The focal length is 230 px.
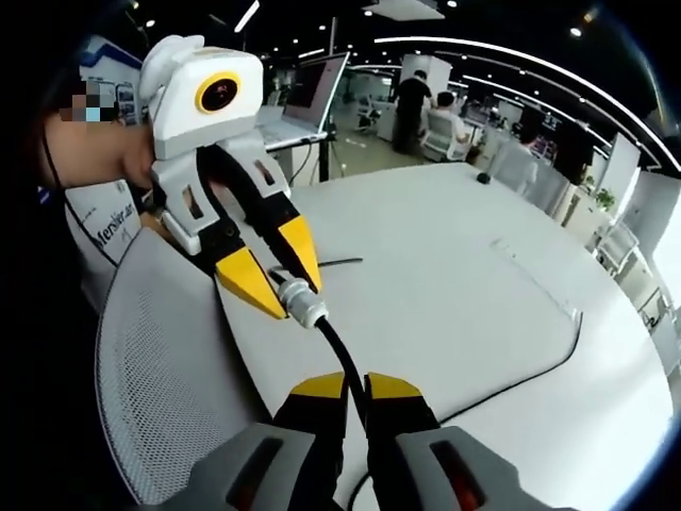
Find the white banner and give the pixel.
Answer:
(115, 243)

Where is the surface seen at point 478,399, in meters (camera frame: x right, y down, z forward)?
(0.175, 0.185, 0.230)

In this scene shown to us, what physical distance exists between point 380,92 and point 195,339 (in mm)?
5635

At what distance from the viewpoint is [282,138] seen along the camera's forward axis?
480 mm

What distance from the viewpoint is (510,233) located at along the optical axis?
1.757 ft

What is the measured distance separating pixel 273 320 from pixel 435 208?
496 millimetres

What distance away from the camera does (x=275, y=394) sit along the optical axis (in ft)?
0.756

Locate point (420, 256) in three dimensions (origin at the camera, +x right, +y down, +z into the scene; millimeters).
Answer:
(139, -16, 427)

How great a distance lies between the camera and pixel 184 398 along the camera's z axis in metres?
0.160

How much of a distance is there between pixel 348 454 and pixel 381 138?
427.2 centimetres

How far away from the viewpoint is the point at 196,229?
0.347ft

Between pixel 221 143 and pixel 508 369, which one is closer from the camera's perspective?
pixel 221 143

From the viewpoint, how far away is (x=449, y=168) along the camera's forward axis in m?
0.859

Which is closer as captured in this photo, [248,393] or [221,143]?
[221,143]

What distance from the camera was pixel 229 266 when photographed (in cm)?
11.3

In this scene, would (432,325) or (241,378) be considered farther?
(432,325)

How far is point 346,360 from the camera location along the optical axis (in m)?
0.117

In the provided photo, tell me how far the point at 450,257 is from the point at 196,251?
44.1 centimetres
